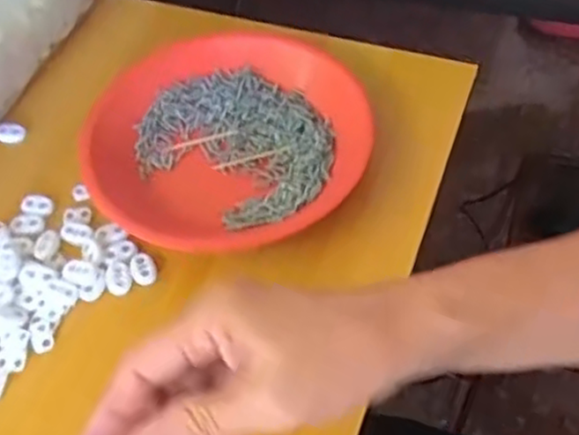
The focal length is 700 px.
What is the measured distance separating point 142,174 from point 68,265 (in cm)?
8.6

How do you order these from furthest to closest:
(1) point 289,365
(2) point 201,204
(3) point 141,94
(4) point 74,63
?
1. (4) point 74,63
2. (3) point 141,94
3. (2) point 201,204
4. (1) point 289,365

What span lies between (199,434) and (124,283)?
0.592ft

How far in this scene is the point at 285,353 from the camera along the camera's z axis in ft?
0.901

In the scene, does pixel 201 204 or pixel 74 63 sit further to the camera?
pixel 74 63

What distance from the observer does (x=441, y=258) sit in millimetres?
1060

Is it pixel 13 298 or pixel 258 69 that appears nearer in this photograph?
pixel 13 298

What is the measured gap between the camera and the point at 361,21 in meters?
1.230

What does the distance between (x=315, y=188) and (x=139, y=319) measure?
13.8cm

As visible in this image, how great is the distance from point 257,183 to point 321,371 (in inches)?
8.76

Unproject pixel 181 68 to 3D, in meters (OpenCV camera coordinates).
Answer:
(-0.081, -0.112, 0.532)

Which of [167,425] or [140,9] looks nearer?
[167,425]

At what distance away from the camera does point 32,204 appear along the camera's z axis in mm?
480

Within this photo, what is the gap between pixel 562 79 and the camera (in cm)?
126.5

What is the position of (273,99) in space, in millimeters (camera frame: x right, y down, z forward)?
(-12, -86, 515)

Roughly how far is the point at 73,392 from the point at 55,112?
0.865 ft

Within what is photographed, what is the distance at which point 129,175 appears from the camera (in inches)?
19.04

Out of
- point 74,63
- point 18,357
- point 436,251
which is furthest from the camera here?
point 436,251

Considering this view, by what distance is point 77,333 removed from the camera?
0.428 m

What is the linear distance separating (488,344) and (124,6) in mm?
443

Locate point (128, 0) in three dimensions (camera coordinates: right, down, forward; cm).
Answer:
(-13.7, -18.4, 60.3)

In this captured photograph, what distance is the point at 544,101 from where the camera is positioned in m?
1.317

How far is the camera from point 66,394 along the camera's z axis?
1.346ft
